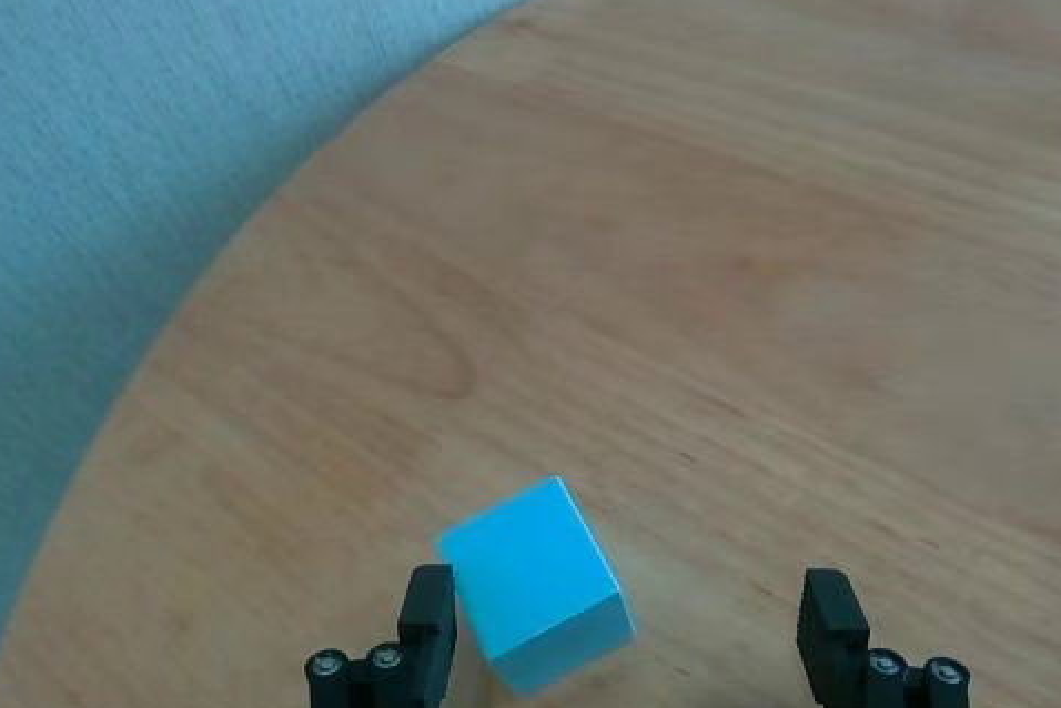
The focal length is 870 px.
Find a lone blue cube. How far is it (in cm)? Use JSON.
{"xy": [533, 582], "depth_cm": 17.5}
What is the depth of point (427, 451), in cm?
23.2
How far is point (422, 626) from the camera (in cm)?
15.3
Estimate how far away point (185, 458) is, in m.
0.243
